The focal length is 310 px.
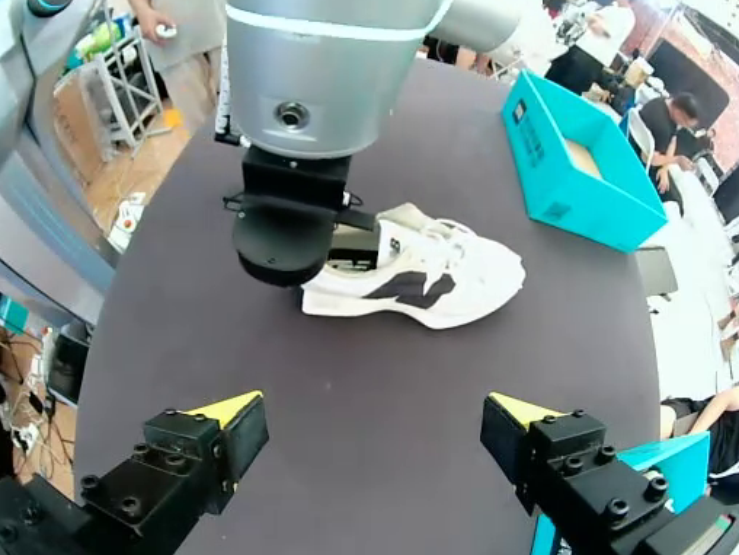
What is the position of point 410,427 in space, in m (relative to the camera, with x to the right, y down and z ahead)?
(0.047, 0.170, 0.316)

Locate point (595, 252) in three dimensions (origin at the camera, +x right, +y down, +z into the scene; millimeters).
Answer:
(442, -52, 481)

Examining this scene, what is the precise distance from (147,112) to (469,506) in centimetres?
246.0

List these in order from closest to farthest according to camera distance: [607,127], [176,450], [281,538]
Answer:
[176,450]
[281,538]
[607,127]

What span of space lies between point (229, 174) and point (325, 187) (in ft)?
1.142

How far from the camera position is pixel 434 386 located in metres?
0.340

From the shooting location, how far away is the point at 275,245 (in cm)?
18.9

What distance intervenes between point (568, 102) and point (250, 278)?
0.812m

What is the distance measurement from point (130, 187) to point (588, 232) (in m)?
2.013

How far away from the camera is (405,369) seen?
346mm

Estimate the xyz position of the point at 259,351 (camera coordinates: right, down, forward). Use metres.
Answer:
(-0.128, 0.085, 0.333)

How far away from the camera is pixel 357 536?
250mm

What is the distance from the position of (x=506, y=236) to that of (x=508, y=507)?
15.85 inches

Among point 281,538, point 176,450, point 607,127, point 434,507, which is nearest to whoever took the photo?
point 176,450

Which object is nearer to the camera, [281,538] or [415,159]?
[281,538]

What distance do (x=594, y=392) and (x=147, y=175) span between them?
6.705 feet

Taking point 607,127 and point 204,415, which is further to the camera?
point 607,127

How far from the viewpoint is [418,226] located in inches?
12.94

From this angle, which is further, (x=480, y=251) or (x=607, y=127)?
(x=607, y=127)

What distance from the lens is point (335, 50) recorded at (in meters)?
0.094

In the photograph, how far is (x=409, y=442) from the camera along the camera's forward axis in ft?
1.012

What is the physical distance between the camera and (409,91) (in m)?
0.626

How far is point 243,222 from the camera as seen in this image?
19.0 cm
